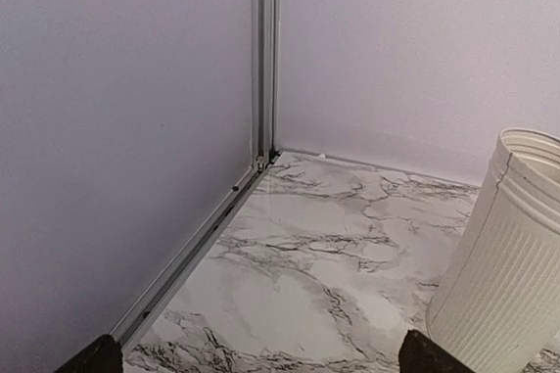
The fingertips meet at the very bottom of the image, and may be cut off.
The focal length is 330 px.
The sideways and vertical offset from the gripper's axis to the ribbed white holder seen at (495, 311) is 14.5 centimeters right and 4.9 centimeters down.
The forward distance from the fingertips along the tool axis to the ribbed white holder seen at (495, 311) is 4.7 centimeters.
